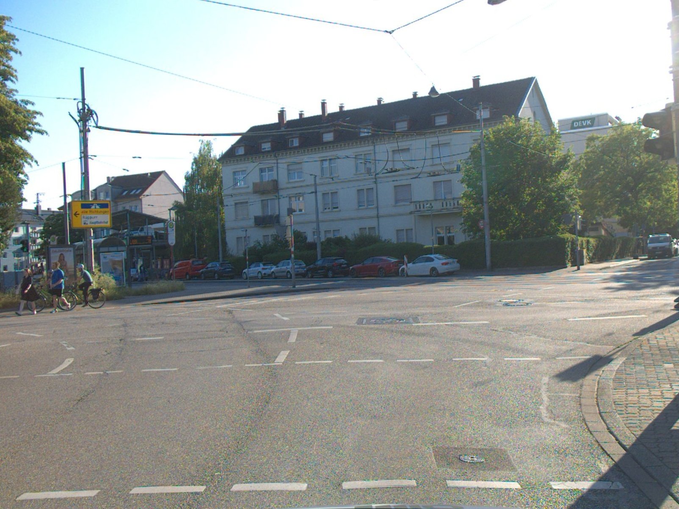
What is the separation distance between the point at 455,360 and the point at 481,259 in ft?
123

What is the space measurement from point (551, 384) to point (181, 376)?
4.54 m

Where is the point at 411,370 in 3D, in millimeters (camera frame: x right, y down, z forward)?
(903, 1386, 8596)

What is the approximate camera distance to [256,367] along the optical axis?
9076 mm

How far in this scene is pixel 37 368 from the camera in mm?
10306

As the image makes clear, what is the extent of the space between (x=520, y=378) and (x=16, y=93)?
34428 millimetres

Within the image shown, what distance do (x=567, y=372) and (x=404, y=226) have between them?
204ft

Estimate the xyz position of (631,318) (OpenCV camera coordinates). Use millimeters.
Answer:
(5576, 1159, 12825)

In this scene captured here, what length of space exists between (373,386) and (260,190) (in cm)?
7197

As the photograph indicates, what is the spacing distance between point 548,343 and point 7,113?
28825mm

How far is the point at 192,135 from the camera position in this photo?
31.5 metres

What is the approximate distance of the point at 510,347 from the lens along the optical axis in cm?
1010

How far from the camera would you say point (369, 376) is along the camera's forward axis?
8.22 metres

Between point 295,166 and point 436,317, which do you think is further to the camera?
point 295,166

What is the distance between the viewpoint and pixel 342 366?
888cm

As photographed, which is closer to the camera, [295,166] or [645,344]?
[645,344]

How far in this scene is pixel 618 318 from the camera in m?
12.9

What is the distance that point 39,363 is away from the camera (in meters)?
10.8

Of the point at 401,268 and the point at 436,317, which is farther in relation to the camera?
the point at 401,268

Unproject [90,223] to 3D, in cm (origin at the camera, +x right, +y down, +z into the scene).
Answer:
(-1169, -138, 3285)

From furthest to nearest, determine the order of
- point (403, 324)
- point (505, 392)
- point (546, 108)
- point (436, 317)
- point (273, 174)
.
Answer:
point (273, 174) > point (546, 108) > point (436, 317) > point (403, 324) > point (505, 392)

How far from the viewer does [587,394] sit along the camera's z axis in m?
7.01

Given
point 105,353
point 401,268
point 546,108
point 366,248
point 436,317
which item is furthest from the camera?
point 546,108
